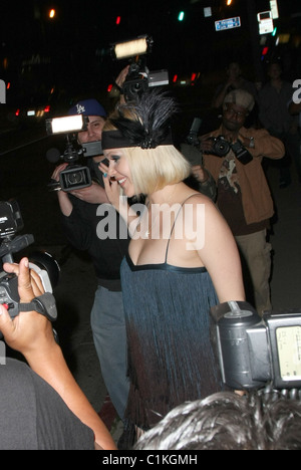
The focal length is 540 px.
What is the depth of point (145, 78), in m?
3.27
